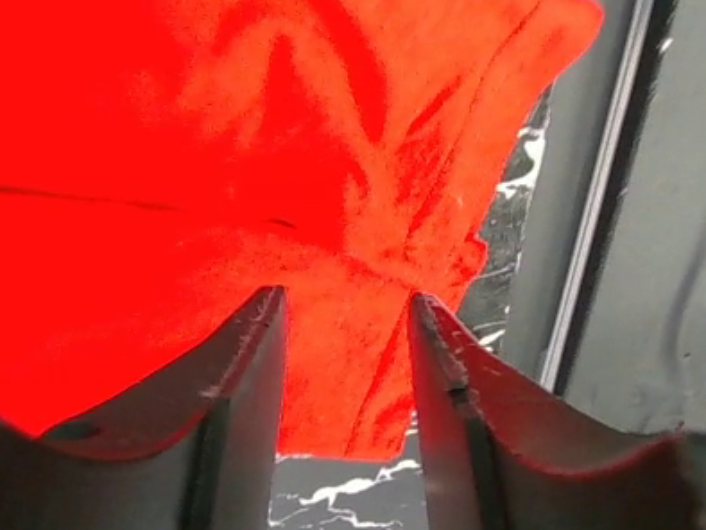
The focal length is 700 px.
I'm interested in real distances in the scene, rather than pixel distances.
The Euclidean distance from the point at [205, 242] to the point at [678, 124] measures one hundred ninety-one millimetres.
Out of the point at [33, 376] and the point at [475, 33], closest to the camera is the point at [475, 33].
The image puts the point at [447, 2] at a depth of two hundred ten millimetres.
